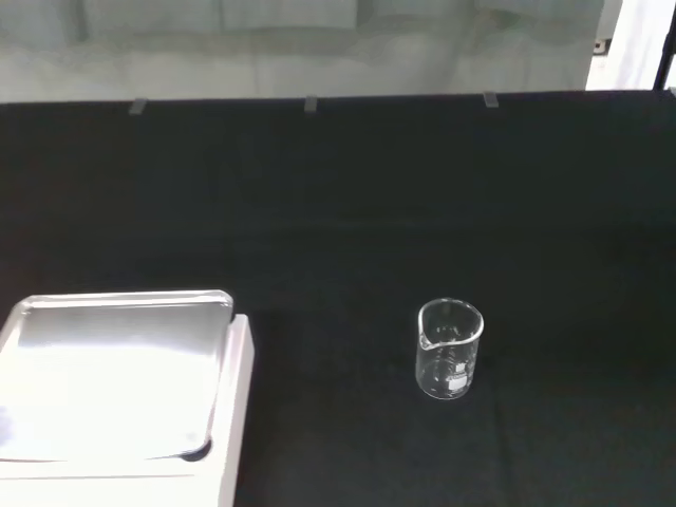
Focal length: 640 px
I'm trying to figure out if the surface at [357, 381] or the surface at [311, 292] is closer to the camera. Which?
(1) the surface at [357, 381]
(2) the surface at [311, 292]
(1) the surface at [357, 381]
depth from camera for the surface at [582, 420]
(1) 775 mm
(2) 384 mm
(3) 545 mm
(4) 270 mm
(3) 545 mm
What's the depth of the surface at [53, 78] in this frame?
(1) 1081 mm
(2) 347 mm
(3) 197 mm
(4) 613 mm
(1) 1081 mm
Can you estimate how far the surface at [582, 420] is from the surface at [191, 455]?
(1) 642 mm
(2) 226 mm
(3) 453 mm
(4) 320 mm
(4) 320 mm
Can you tell how far the surface at [191, 455] is from the camera?
(1) 1733 mm
(2) 883 mm
(3) 229 mm
(4) 449 mm
(4) 449 mm
How distant is the surface at [357, 381] from the surface at [53, 78]?
(1) 561 mm
(2) 812 mm
(2) 812 mm
